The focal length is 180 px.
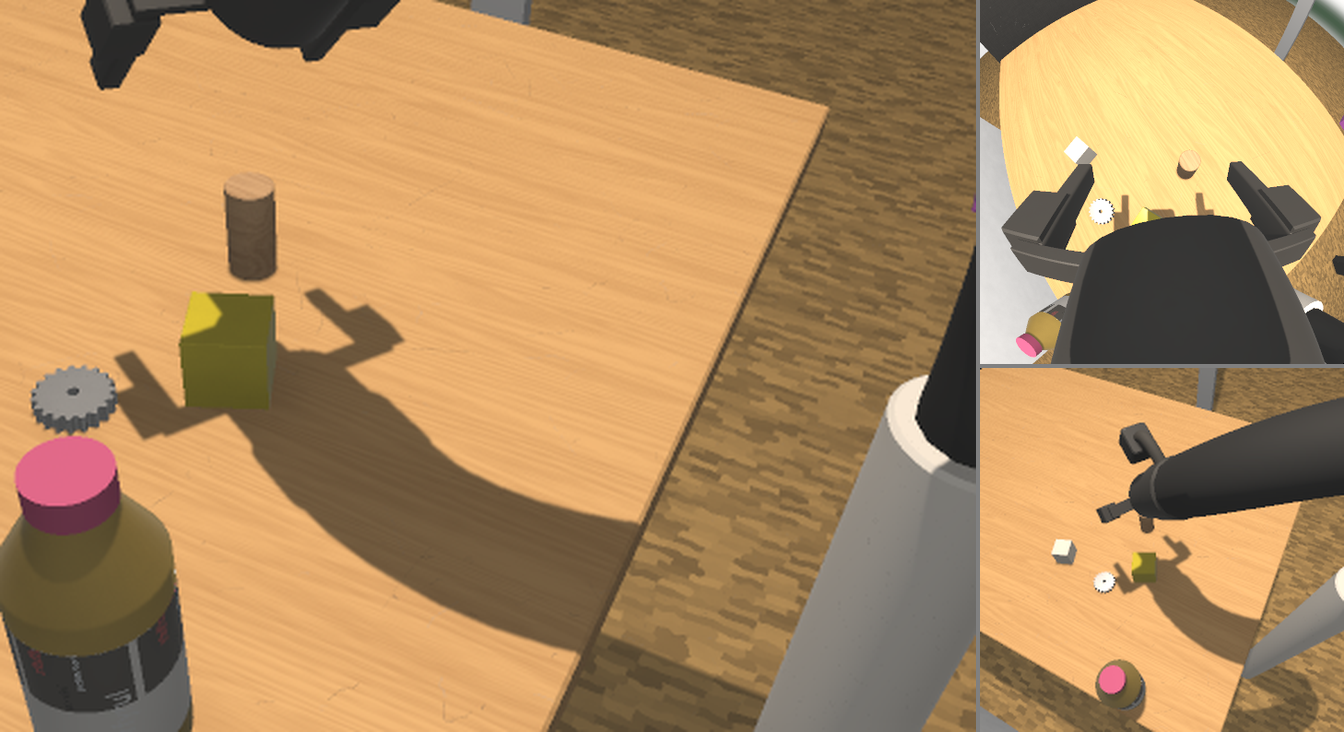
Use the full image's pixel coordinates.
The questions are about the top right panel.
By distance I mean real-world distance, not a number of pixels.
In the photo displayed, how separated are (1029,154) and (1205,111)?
1.129 feet

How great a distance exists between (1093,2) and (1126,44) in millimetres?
382

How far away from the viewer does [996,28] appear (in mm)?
236

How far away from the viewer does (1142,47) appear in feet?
1.041

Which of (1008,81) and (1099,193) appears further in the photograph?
(1008,81)

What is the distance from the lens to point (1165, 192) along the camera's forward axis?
266 millimetres

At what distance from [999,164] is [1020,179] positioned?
1.751 ft

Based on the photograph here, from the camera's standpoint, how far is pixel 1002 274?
0.349 meters

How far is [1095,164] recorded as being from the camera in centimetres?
27.6

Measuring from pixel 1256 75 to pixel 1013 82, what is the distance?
24.83 inches

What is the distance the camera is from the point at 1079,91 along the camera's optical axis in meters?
0.302

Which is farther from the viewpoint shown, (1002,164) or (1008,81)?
(1002,164)

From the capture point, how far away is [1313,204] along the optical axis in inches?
9.89

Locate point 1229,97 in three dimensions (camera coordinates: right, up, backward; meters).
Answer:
(0.128, 0.150, -0.289)

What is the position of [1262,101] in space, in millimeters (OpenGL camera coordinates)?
(199, 145, -286)

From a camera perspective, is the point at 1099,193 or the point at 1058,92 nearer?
the point at 1099,193

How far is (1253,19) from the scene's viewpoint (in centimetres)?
150.1
